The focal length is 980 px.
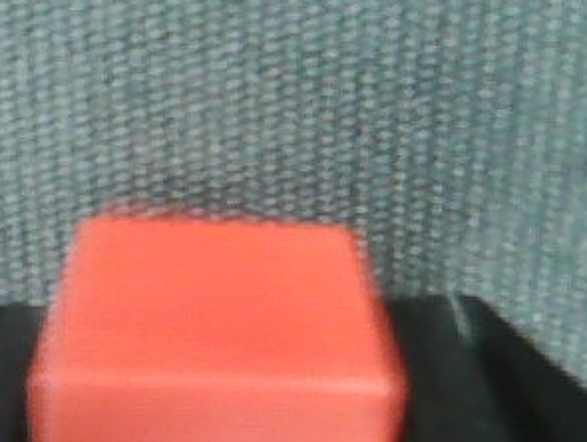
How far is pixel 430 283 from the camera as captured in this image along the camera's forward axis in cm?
12.8

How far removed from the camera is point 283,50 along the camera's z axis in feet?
0.372

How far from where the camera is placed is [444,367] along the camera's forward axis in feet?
0.314

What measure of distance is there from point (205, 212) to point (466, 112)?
3.3cm

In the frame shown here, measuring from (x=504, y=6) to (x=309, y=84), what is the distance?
0.077 ft

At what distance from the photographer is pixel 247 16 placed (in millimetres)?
111

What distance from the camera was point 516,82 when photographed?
0.382 feet

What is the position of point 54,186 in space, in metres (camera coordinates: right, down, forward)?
(-0.029, -0.004, 0.119)

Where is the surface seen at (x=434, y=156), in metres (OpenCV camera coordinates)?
(0.017, -0.008, 0.120)

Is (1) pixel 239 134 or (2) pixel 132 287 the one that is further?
(1) pixel 239 134

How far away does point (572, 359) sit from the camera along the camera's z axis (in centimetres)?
13.3

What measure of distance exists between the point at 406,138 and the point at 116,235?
0.037m

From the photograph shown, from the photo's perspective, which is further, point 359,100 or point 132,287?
point 359,100

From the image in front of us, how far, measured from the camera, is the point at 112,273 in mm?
98

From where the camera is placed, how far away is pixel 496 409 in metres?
0.091

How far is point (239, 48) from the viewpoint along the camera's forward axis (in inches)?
4.44

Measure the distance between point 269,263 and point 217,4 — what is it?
0.031m

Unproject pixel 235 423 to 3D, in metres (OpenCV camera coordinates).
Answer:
(-0.005, 0.017, 0.086)

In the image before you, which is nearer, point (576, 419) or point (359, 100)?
point (576, 419)

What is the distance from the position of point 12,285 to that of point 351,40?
0.174ft

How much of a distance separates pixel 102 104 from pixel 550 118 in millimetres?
53
